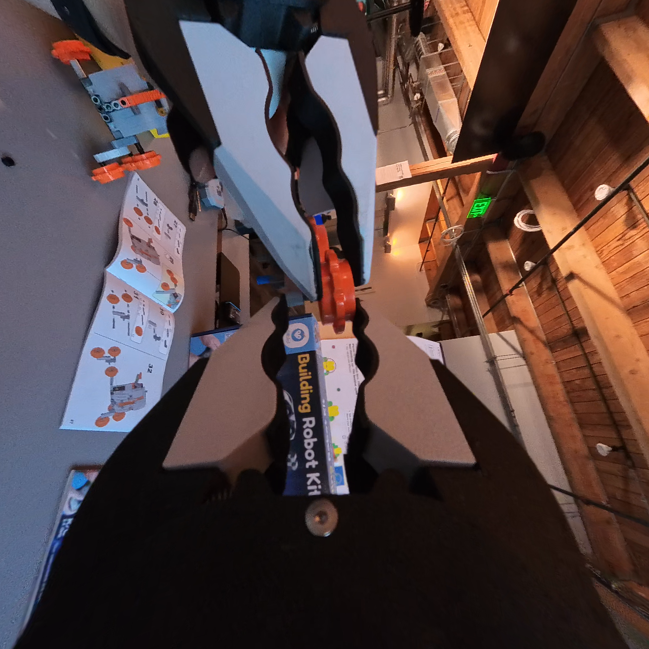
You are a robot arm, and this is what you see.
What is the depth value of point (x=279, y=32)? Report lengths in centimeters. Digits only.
11.5

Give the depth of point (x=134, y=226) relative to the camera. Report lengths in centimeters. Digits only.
39.4

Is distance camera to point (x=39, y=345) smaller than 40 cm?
Yep.

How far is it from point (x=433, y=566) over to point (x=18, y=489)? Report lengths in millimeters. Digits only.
343

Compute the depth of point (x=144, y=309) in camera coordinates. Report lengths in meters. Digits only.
0.387

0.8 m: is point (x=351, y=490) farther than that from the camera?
Nope.

